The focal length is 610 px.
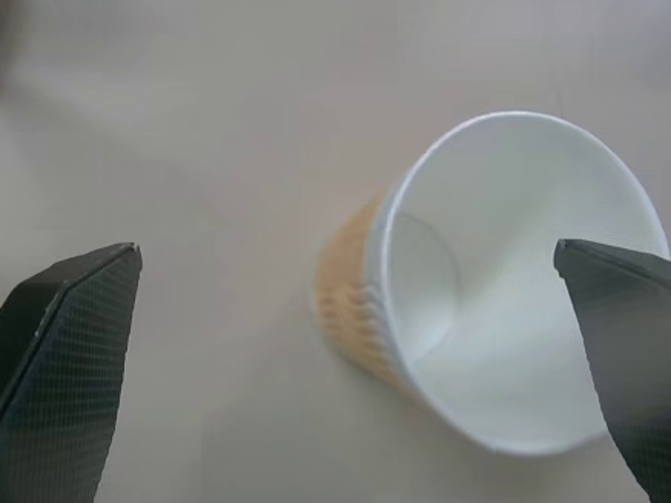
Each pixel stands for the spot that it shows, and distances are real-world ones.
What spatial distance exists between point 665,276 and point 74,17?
0.611 ft

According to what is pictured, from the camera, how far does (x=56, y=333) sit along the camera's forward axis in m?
0.07

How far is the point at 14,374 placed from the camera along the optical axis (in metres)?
0.06

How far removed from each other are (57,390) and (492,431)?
0.10m

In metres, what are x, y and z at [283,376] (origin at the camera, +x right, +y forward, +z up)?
(-0.017, 0.201, -0.041)

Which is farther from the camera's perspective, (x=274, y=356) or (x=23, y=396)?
(x=274, y=356)

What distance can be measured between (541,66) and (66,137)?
0.627 feet

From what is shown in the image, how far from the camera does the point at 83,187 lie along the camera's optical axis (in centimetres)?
18.5

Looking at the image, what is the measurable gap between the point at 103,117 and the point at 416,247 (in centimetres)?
11.7

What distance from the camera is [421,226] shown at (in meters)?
0.22

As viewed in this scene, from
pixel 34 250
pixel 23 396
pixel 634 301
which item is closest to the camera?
pixel 23 396

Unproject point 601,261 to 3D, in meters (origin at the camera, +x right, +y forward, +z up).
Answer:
(0.039, 0.093, -0.001)

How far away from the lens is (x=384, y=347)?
5.34 inches

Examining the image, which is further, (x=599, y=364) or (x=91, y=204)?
(x=91, y=204)

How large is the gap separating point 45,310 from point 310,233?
0.476ft

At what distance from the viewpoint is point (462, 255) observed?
0.21 metres

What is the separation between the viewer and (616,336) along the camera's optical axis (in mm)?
88

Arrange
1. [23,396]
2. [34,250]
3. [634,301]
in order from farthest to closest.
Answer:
[34,250], [634,301], [23,396]

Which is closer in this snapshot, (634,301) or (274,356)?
(634,301)

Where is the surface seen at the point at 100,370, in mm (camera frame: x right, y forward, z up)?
(-32, 81, -16)

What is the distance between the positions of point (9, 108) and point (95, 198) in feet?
0.13

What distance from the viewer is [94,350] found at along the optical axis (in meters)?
0.08

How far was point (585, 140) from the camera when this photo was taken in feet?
0.47
